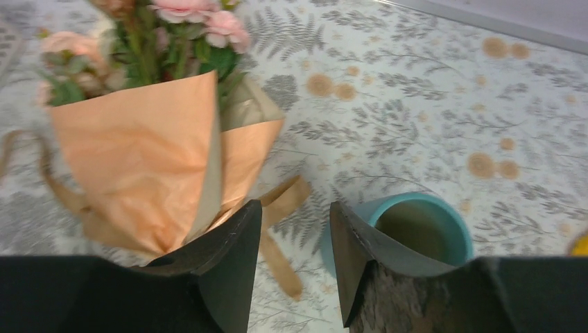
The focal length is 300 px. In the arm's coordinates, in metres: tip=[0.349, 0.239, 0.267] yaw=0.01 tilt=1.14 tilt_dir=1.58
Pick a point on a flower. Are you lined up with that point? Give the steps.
Flower: at (225, 31)
Where the gripper would land if it went straight down: (298, 234)
Gap right in the image ≈ -0.097 m
Gap up in the image ≈ 0.268 m
Image right, in the arm's axes = (cos(yaw), sin(yaw)) = (cos(0.01), sin(0.01)) = (1.000, 0.010)
Image up, in the arm's axes = (-sin(yaw), cos(yaw)) = (-0.010, 1.000)
Move = gap right × image right + gap up × image up = -0.097 × (1.000, 0.010) + 0.268 × (-0.010, 1.000) = (-0.100, 0.267) m
Goal = tip + move = (0.349, 0.239) + (-0.100, 0.267) = (0.249, 0.506) m
Distance to move = √((-0.100)² + 0.267²) = 0.285 m
Lined up (within 0.02 m)? 0.285 ≥ 0.02, so no
